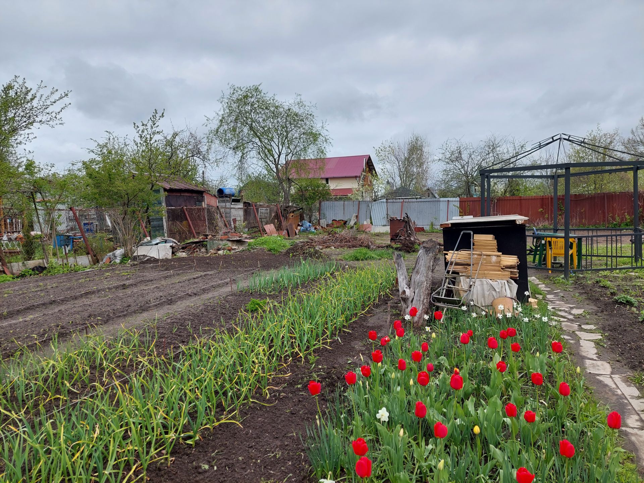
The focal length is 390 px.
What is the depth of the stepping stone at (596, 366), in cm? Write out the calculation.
Edge pixels: (585, 366), (611, 368)
Real size: about 23.4 cm
Apparent size = sqrt((611 - 585)^2 + (368 - 366)^2) = 26 px
Distance = focal length * real size / apparent size = 390 * 23.4 / 26 = 351.0 cm
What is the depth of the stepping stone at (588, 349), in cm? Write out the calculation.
Edge pixels: (588, 340), (588, 358)
Real size: about 17.5 cm
Apparent size = 358 - 340 = 18 px
Distance = focal length * real size / apparent size = 390 * 17.5 / 18 = 379.2 cm
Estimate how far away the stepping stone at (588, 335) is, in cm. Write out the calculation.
Edge pixels: (576, 333), (601, 336)
Real size: about 28.6 cm
Apparent size = sqrt((601 - 576)^2 + (336 - 333)^2) = 25 px
Distance = focal length * real size / apparent size = 390 * 28.6 / 25 = 446.2 cm
